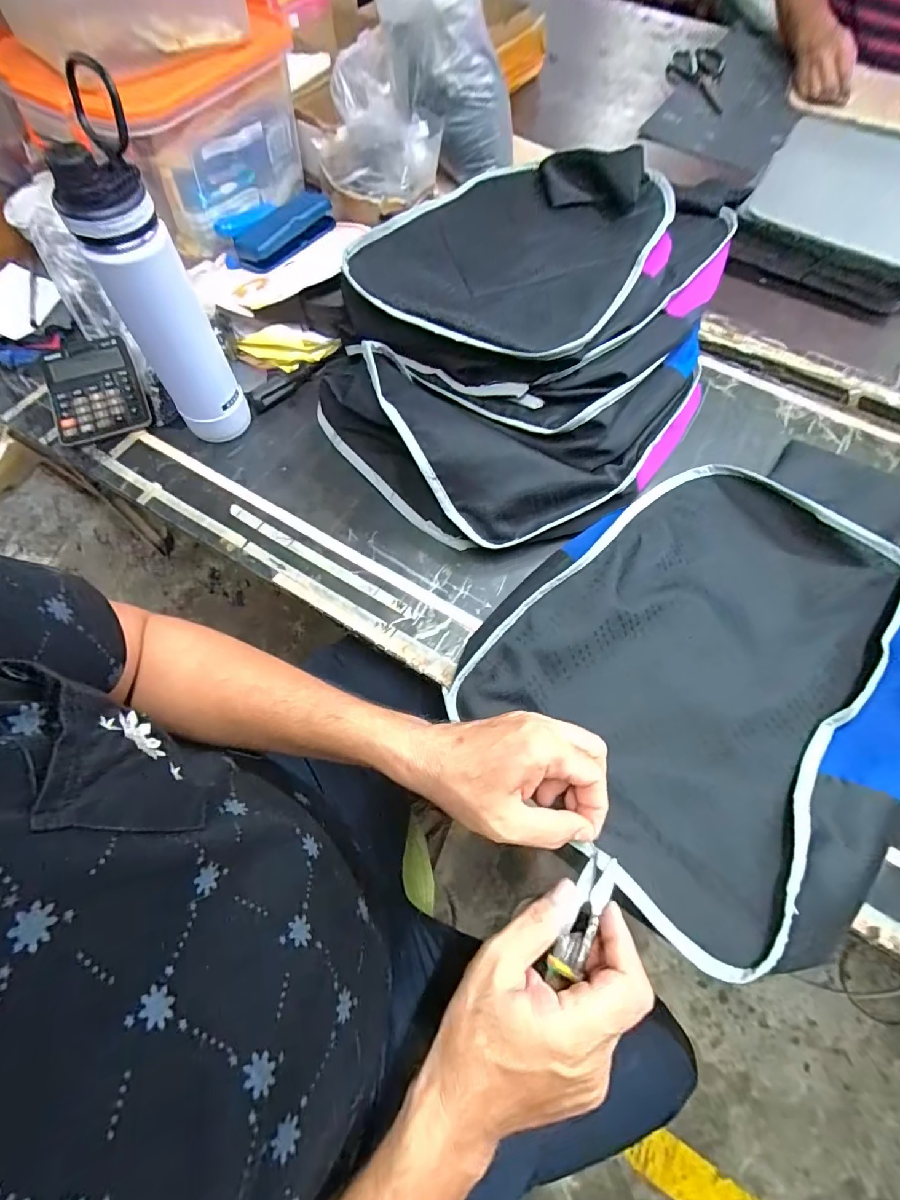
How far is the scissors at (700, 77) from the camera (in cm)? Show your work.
Edges: (715, 47), (715, 113)
Real span across the view ≈ 12.5 cm
Span in the image = 113 − 47 = 66 px
Focal length ≈ 480 px
Distance = focal length × real span ÷ span in the image = 480 × 12.5 ÷ 66 = 90.9 cm
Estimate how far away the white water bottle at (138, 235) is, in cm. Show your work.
Edges: (68, 55), (228, 441)
Real span across the view ≈ 41.0 cm
Span in the image = √((228 − 68)² + (441 − 55)²) = 418 px
Distance = focal length × real span ÷ span in the image = 480 × 41.0 ÷ 418 = 47.1 cm
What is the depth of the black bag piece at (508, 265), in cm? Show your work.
Edges: (396, 319), (669, 183)
Real span across the view ≈ 37.0 cm
Span in the image = √((669 − 396)² + (319 − 183)²) = 305 px
Distance = focal length × real span ÷ span in the image = 480 × 37.0 ÷ 305 = 58.2 cm
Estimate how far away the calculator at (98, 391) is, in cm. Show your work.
Edges: (82, 339), (108, 439)
Real span across the view ≈ 12.7 cm
Span in the image = √((108 − 82)² + (439 − 339)²) = 103 px
Distance = focal length × real span ÷ span in the image = 480 × 12.7 ÷ 103 = 59.2 cm
